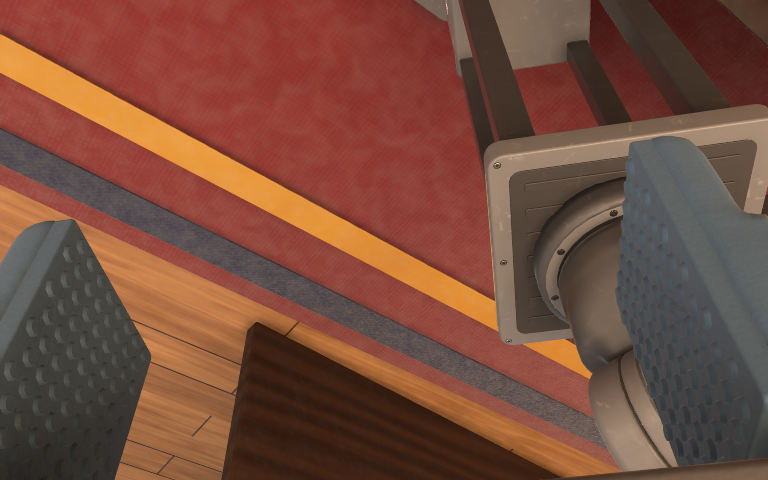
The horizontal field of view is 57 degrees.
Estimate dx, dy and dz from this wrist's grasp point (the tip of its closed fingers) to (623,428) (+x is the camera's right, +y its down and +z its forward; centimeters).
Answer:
(13.6, 10.0, 25.5)

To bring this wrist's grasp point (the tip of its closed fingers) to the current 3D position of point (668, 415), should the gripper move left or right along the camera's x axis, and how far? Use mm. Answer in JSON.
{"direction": "right", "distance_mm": 49}

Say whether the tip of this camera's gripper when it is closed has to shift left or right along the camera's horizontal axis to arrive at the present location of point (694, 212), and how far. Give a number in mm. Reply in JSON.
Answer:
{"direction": "right", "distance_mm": 48}

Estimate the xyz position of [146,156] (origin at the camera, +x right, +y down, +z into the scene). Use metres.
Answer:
(-0.508, -0.179, 1.504)

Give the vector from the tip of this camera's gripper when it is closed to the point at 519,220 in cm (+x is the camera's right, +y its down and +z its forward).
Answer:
(10.0, -1.8, 36.4)

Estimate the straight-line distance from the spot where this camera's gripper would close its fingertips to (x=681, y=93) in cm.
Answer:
45.3

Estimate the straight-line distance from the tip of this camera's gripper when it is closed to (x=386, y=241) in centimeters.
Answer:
153.9

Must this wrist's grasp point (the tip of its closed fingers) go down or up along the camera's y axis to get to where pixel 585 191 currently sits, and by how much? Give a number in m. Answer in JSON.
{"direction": "up", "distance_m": 0.037}

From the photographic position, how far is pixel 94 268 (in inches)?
4.98

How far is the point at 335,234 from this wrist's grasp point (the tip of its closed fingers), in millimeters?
1512

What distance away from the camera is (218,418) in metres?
2.14

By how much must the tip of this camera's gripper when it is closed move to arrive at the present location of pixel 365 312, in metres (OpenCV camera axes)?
(-0.044, 0.183, 1.686)

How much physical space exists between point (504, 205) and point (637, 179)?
0.38 m

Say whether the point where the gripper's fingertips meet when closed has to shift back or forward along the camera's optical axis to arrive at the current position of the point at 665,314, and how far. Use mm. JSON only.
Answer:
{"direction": "back", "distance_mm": 24}

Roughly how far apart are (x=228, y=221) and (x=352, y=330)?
0.47 metres

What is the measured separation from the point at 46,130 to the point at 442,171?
32.92 inches

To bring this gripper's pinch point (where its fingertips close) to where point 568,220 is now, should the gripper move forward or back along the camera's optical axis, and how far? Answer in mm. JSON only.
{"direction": "forward", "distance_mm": 340}

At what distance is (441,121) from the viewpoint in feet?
4.80

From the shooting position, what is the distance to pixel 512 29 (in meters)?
0.88

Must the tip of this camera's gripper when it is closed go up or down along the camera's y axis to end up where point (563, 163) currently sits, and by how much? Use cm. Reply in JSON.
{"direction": "up", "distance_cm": 5.5}
